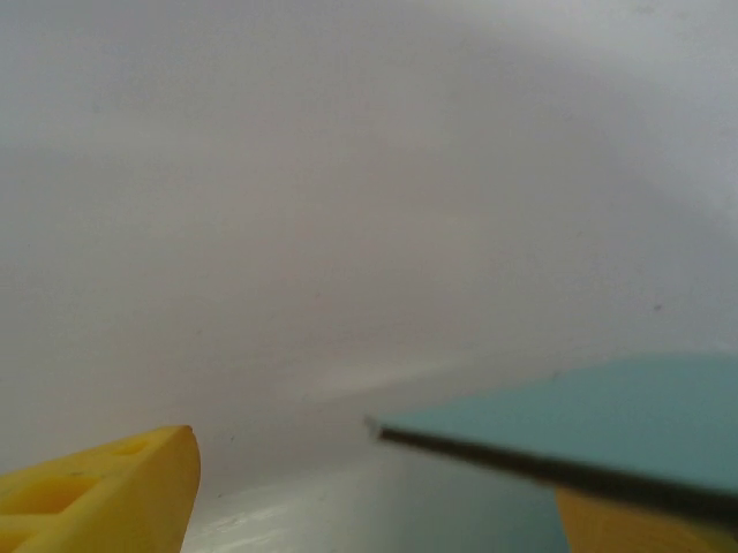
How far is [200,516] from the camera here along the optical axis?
105 millimetres

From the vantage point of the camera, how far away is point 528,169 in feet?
0.58

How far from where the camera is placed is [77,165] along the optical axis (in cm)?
10.6

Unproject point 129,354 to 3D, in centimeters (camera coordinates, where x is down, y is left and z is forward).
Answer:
(1.8, 5.5, 10.4)

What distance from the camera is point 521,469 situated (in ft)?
0.47

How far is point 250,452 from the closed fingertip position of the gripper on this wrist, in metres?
0.04

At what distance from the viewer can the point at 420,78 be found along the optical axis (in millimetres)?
159

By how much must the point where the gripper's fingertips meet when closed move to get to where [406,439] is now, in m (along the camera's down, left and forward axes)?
(0.013, -0.010, 0.039)

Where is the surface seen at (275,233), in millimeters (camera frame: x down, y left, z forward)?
(-12, 25, 125)

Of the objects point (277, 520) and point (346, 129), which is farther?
point (346, 129)

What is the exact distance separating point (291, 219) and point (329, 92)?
0.146 ft

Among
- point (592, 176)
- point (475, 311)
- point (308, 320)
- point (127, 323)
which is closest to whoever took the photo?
point (127, 323)

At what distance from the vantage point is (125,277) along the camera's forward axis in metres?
0.11

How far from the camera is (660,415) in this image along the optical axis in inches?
6.63

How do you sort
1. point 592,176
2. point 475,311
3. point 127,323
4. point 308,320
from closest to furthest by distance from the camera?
1. point 127,323
2. point 308,320
3. point 475,311
4. point 592,176

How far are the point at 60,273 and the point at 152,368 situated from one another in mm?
29

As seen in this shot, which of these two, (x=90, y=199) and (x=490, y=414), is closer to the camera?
(x=90, y=199)

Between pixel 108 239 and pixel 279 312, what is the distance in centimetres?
4.5

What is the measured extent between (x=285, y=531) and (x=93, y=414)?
0.05 metres

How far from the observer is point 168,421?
4.14 inches

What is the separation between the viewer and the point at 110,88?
0.368ft

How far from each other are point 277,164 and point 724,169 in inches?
10.16

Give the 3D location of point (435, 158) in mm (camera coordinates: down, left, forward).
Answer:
(-41, -24, 156)

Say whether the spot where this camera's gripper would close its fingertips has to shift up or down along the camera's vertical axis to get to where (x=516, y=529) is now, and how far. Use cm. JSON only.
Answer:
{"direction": "down", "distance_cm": 4.4}

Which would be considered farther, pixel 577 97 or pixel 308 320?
pixel 577 97

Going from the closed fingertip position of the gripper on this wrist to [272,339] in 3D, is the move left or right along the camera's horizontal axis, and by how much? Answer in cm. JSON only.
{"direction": "left", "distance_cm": 2.6}

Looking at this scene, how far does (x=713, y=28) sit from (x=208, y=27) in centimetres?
30.5
